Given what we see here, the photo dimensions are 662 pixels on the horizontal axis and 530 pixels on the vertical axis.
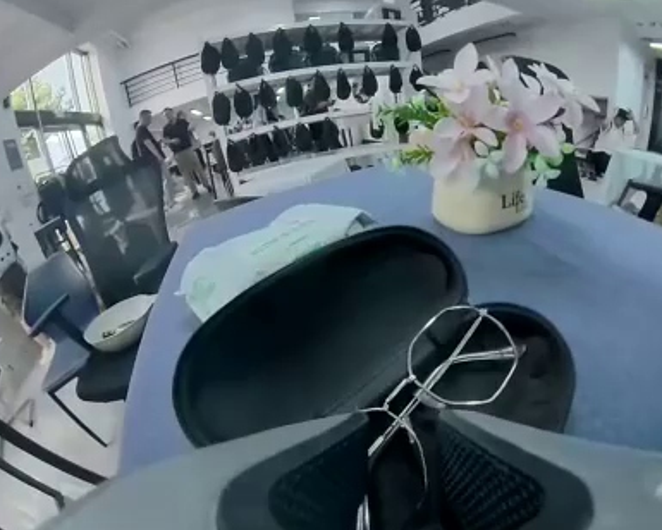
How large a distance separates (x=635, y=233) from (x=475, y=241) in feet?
0.724

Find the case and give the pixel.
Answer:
[312, 339]

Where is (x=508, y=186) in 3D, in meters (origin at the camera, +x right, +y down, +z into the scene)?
(0.183, -0.089, 0.229)

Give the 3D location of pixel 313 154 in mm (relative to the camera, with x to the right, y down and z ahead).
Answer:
(-191, -1040, 2433)

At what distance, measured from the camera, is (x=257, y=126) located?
2.221m

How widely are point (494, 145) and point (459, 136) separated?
32 mm

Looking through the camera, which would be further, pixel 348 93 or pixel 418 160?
pixel 348 93

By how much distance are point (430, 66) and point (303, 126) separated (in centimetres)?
545.7

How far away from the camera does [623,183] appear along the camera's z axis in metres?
0.949

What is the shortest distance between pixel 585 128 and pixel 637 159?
12.165 feet

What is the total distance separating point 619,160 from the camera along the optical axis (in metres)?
0.941

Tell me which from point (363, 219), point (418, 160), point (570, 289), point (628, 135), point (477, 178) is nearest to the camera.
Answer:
point (570, 289)

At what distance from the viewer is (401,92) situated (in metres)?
2.368

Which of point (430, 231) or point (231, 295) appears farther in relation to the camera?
point (430, 231)

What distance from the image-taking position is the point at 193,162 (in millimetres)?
4164

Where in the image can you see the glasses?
(456, 357)

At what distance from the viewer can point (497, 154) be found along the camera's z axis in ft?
0.620

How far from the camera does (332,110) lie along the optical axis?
2.314 meters

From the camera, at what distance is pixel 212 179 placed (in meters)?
4.106
